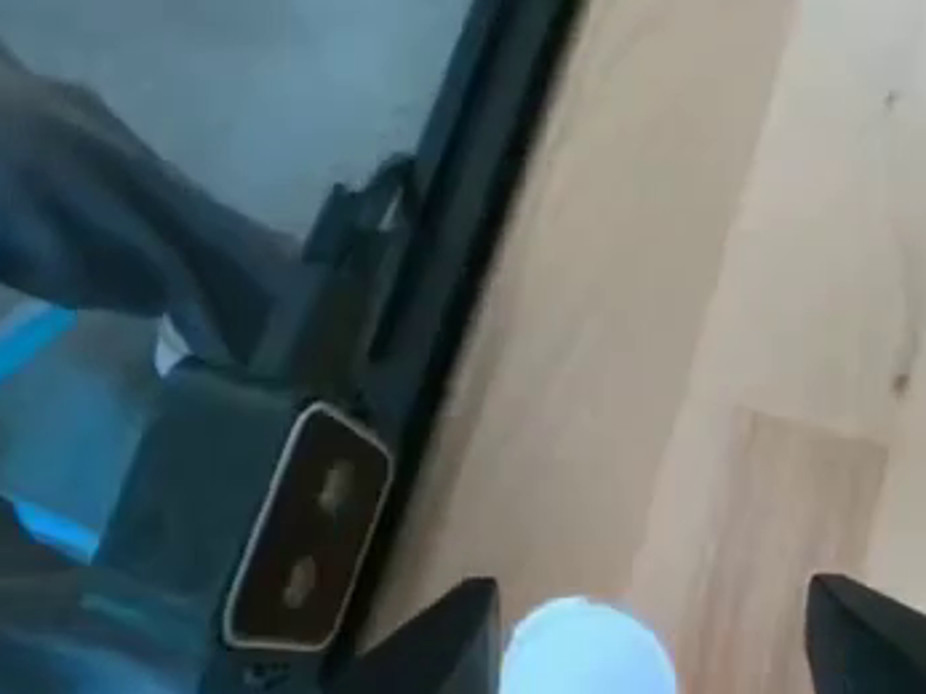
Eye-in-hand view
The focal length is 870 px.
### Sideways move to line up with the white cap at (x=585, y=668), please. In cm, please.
left by 1.1cm

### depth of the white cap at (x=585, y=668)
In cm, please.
12.7cm

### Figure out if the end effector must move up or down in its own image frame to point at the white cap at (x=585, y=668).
down

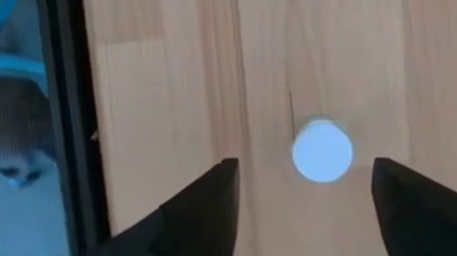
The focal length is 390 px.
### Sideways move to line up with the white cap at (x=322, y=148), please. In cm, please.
right by 0.9cm

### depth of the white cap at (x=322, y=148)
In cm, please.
17.3cm

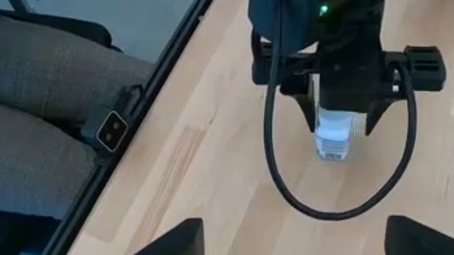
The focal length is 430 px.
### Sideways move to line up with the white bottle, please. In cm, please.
right by 6.5cm

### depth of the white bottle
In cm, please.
46.0cm

